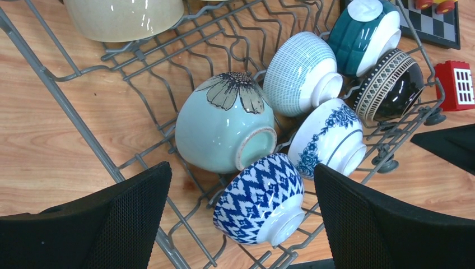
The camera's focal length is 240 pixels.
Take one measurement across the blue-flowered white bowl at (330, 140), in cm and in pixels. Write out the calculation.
Actual size ≈ 8.9 cm
Edge pixels: (304, 120), (354, 170)
Size in pixels = sqrt((354 - 304)^2 + (170 - 120)^2) = 71 px
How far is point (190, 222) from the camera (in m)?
0.302
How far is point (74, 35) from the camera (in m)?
0.272
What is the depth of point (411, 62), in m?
0.324
